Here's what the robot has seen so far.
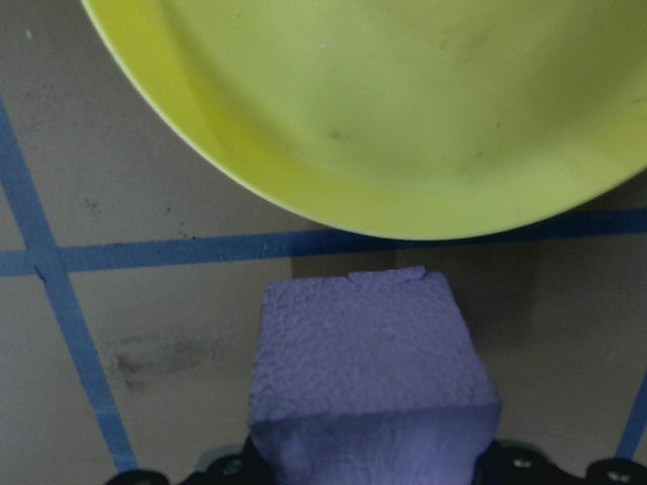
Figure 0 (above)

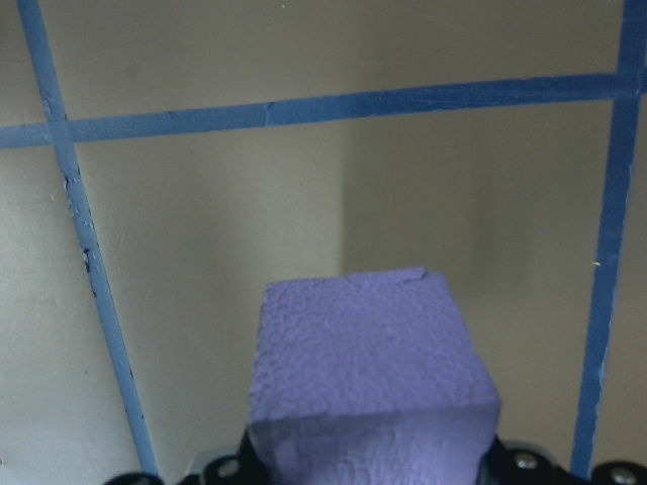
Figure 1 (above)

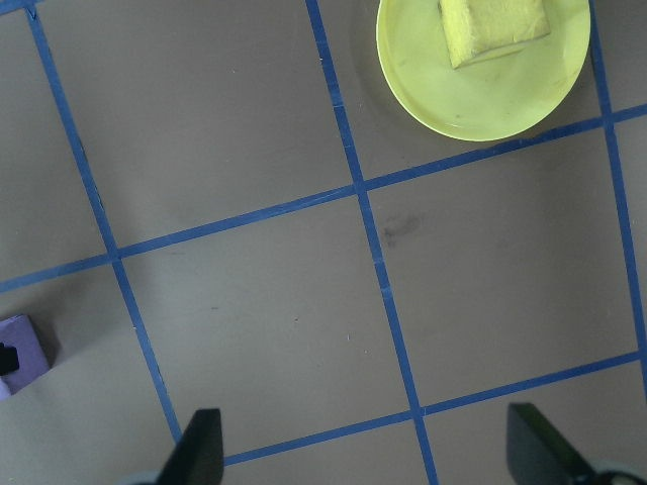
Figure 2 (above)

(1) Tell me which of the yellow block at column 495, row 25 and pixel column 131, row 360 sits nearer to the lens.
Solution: the yellow block at column 495, row 25
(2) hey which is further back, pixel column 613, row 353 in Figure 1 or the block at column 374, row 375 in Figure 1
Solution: pixel column 613, row 353 in Figure 1
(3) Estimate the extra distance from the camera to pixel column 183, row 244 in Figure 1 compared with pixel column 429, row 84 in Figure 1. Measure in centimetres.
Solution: 3.6 cm
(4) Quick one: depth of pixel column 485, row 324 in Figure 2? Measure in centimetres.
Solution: 46.5 cm
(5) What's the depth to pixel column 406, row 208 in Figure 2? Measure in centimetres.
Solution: 44.5 cm
